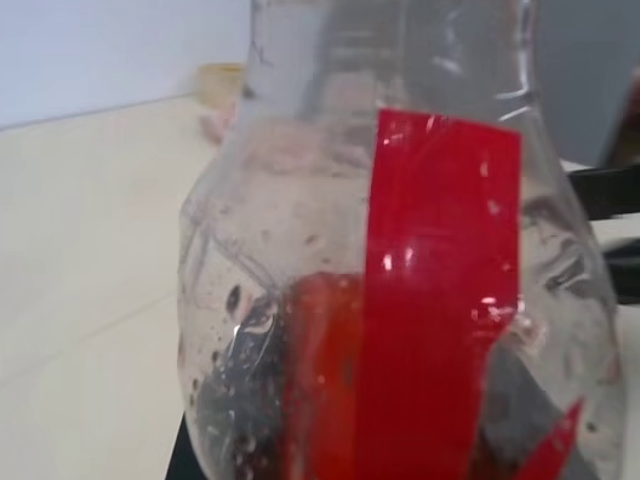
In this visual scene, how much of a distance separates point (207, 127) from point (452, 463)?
0.578 m

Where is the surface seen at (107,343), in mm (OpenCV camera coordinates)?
(-126, 62, 279)

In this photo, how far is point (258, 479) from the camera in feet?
0.250

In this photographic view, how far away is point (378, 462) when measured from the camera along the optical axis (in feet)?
0.229

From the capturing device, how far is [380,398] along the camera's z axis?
86 mm

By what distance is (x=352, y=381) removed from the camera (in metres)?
0.089

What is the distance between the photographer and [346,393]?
0.084 metres

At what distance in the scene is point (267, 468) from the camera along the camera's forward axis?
2.99 inches

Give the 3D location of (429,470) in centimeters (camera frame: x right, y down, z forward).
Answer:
(1.6, 3.4, 7.0)

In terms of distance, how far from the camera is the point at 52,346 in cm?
27.3

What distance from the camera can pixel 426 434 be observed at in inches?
2.87

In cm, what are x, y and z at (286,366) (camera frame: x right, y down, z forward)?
(-0.6, 2.4, 9.0)

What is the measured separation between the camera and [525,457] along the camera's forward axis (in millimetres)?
75

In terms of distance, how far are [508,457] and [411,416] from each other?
1.6cm
